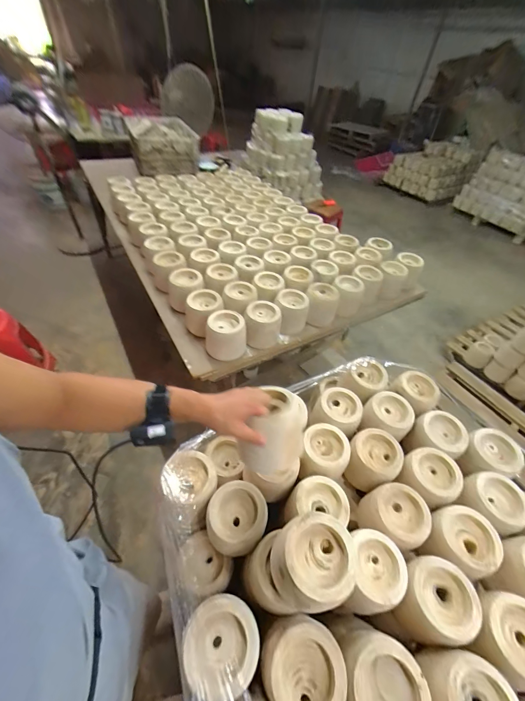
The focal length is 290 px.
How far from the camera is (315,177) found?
238.9 cm

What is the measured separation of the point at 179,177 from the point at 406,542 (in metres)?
1.955

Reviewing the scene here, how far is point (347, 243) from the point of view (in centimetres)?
137.1

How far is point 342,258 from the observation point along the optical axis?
127.1cm

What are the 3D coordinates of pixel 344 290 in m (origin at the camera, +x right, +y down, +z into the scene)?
(0.329, -0.241, 1.167)

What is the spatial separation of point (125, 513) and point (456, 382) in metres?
1.828

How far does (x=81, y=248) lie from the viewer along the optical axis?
2341mm

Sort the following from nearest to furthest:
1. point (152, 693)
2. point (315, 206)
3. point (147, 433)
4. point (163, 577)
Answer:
1. point (147, 433)
2. point (152, 693)
3. point (163, 577)
4. point (315, 206)

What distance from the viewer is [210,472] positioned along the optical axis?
66.2cm

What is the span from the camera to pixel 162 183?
1623 mm

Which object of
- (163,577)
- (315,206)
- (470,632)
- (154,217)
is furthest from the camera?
(315,206)

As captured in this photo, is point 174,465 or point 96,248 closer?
point 174,465

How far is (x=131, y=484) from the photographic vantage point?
1.297 meters

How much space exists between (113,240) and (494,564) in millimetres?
2666

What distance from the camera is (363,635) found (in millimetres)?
509

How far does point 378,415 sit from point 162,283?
3.029 feet

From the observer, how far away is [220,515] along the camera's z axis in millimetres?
618

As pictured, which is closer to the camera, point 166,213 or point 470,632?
point 470,632

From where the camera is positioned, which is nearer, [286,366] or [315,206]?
[286,366]

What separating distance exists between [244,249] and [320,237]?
383 millimetres

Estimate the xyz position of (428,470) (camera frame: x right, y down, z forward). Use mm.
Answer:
(415, 299, 723)

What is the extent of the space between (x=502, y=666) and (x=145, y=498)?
3.927 ft

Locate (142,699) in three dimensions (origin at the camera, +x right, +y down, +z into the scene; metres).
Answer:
(-0.347, 1.014, 0.842)
